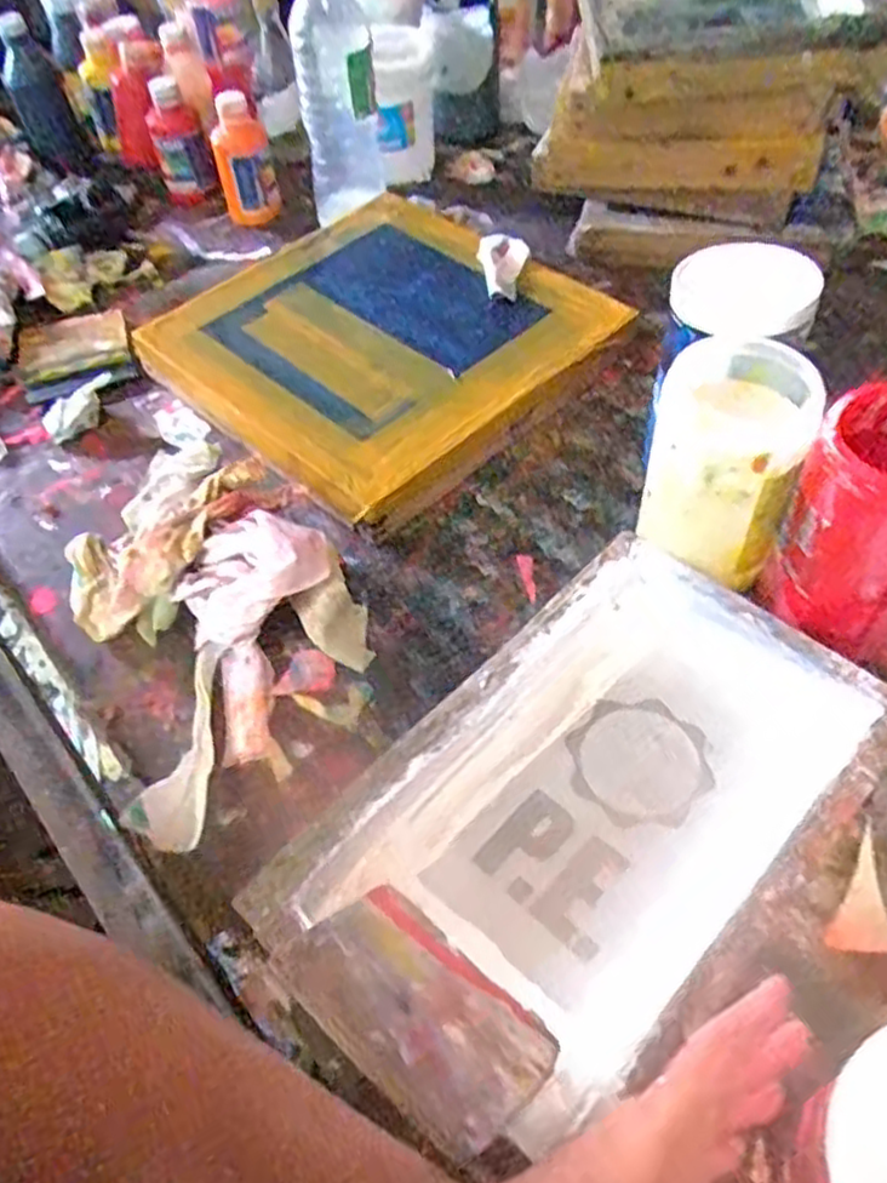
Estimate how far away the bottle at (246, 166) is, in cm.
96.4
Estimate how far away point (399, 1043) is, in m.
0.403
